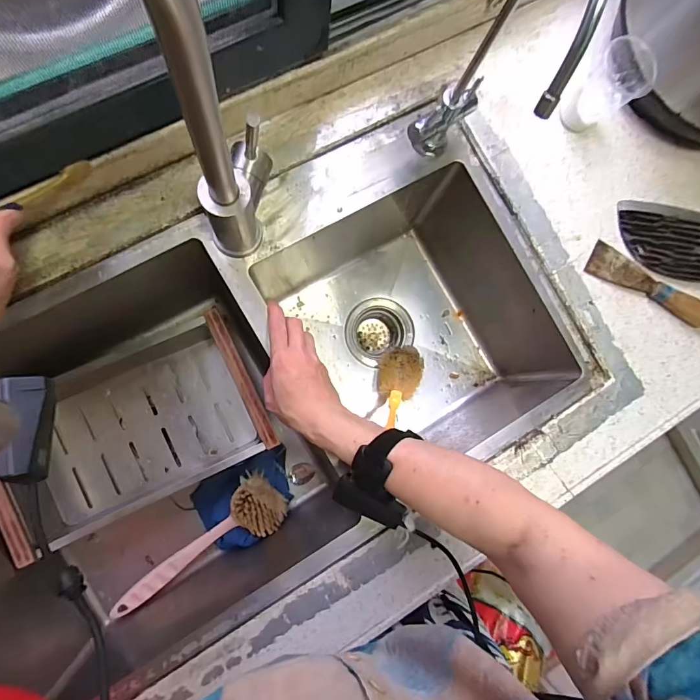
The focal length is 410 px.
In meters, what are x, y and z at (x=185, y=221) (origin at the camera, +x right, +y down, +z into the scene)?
(-0.177, -0.137, 0.449)

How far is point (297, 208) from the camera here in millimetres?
474

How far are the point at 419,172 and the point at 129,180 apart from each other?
0.327 m

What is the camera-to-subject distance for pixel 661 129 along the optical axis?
1.862ft

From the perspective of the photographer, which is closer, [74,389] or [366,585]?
[366,585]

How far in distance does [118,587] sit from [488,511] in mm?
541

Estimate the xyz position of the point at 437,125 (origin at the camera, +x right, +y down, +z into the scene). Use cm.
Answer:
(9.5, -24.1, 46.0)

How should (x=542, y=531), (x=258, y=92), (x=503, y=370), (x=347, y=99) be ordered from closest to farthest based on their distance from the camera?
(x=542, y=531), (x=258, y=92), (x=347, y=99), (x=503, y=370)

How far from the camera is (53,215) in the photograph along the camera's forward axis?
1.357 ft

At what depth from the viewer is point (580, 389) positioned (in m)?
0.512

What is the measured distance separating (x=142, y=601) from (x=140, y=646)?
0.175ft

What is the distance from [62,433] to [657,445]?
192.3cm

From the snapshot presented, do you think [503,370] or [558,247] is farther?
[503,370]

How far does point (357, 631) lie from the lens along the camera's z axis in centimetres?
42.1

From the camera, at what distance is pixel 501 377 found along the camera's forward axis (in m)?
0.678

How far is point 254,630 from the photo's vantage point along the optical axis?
407 mm

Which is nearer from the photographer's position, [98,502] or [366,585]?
[366,585]

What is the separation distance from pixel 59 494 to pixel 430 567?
510mm

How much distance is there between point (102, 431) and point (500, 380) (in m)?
0.615

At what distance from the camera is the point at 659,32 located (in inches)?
19.74

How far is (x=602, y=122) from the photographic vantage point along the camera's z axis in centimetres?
54.7

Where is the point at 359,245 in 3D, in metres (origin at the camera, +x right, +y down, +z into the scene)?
(0.016, -0.164, 0.663)

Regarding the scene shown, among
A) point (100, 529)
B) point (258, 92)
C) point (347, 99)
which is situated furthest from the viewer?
point (100, 529)
